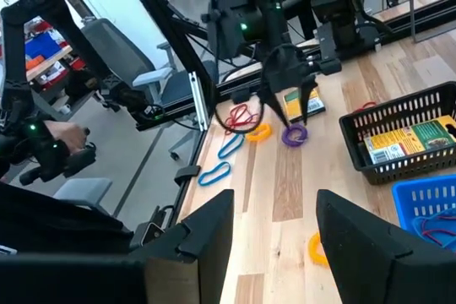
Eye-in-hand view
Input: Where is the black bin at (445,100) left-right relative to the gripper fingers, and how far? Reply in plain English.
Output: 25.7 cm right, more or less.
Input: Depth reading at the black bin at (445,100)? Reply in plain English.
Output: I'd say 37.1 cm.
